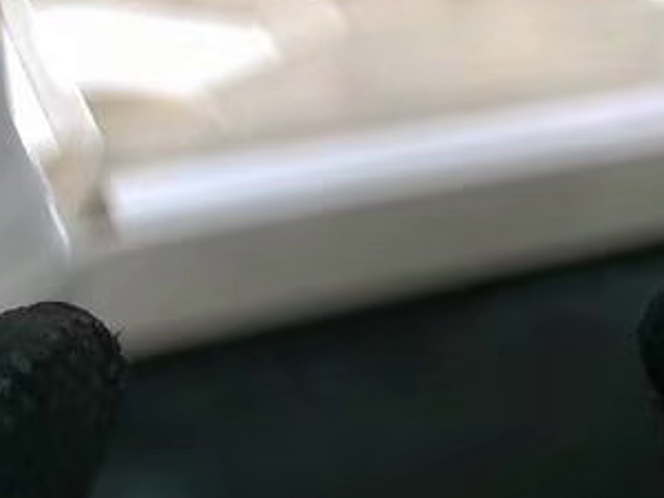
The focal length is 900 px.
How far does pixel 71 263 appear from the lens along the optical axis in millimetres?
207

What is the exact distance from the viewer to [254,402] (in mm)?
217

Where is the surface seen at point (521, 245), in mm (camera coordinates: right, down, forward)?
(58, -1, 274)

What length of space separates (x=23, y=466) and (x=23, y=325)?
1.7 centimetres

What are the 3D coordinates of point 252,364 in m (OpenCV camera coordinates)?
(-0.020, 0.030, 0.227)

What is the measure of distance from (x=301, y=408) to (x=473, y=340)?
0.184 ft

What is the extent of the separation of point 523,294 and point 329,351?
67mm

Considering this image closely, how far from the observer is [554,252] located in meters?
0.282

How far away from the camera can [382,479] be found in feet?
0.669

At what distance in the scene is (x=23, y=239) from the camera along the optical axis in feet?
0.600

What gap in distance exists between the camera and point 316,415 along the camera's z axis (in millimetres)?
216

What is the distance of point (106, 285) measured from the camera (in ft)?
0.706

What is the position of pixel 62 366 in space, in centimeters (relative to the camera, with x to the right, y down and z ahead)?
(-2.6, 1.1, 8.5)

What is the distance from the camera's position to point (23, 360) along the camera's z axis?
0.079 metres

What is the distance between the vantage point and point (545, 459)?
0.719 ft
